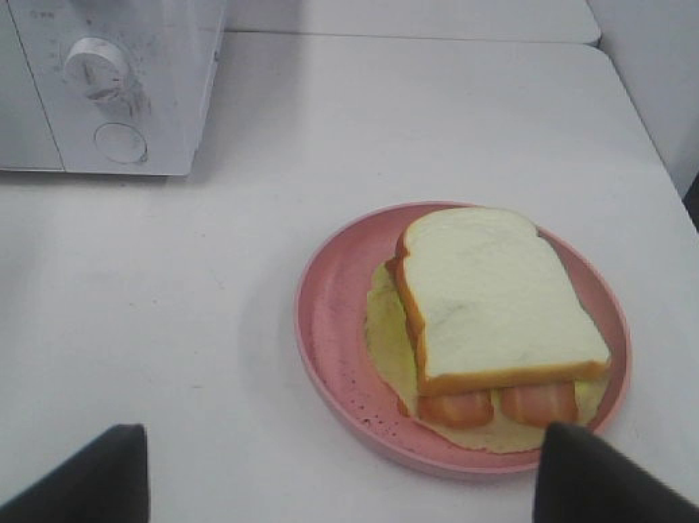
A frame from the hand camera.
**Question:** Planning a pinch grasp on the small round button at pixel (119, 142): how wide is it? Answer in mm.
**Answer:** Best guess: 35 millimeters.

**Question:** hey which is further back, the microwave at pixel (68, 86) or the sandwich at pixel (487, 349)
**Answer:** The microwave is farther.

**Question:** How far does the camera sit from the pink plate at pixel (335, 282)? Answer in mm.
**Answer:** About 455 millimeters from the camera.

